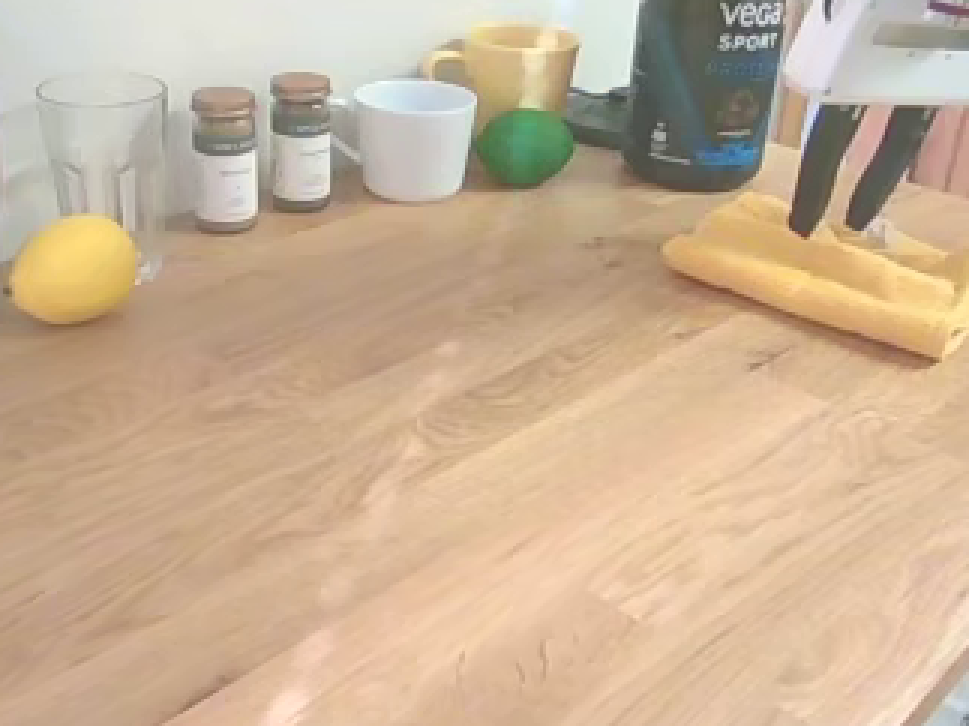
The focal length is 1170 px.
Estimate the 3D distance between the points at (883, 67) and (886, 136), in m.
0.095
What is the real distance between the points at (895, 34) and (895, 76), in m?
0.029
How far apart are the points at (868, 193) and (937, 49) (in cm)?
11.4
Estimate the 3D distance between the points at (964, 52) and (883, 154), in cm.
8.3
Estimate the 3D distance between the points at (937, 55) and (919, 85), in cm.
2.1
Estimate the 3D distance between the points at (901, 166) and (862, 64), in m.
0.128
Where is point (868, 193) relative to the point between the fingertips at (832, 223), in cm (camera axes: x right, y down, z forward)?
2.7, -2.1, 0.6
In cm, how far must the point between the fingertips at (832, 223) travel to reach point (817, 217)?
3.7
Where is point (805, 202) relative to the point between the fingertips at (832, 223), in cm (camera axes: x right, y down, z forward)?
-2.7, -1.3, -2.5
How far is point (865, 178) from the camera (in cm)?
82.0
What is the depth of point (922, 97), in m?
0.766
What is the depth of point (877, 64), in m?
0.718
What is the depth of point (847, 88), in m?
0.711
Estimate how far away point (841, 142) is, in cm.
75.2
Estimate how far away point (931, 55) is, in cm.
74.7
